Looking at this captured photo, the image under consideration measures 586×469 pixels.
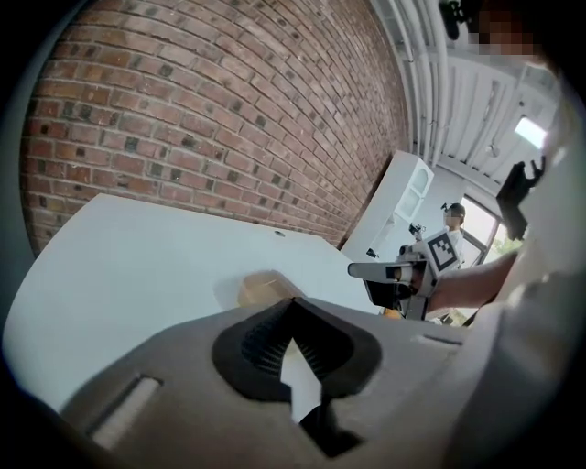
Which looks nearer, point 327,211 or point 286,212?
point 286,212

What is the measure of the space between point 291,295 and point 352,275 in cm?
13.3

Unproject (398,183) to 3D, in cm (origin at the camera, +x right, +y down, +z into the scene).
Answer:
(107.0, -50.0, 115.8)

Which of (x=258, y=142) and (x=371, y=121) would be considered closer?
(x=258, y=142)

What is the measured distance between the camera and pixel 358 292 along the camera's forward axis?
0.521m

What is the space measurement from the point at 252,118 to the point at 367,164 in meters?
1.046

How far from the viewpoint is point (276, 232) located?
0.693 metres

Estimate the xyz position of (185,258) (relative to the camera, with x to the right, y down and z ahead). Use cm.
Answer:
(-23.8, 5.7, 25.9)

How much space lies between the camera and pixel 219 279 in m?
0.266

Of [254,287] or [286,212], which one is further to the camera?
[286,212]

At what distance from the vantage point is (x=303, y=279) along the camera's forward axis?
428 mm

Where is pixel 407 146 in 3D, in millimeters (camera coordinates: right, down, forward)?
(1806, -1370, 1587)

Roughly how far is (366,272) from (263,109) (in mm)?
603

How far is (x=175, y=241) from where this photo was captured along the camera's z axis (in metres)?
0.280

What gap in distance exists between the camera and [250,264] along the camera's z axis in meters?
0.369

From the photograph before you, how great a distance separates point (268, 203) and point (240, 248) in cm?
31.6

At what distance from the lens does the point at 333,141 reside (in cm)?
69.1

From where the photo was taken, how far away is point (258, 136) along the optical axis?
0.456 metres

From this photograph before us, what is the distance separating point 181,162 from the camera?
0.345 metres

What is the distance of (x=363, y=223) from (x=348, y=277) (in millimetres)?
955

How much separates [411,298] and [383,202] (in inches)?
53.32

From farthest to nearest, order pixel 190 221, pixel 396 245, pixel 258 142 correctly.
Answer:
1. pixel 396 245
2. pixel 258 142
3. pixel 190 221

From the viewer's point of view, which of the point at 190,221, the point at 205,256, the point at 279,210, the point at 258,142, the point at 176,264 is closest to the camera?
the point at 176,264
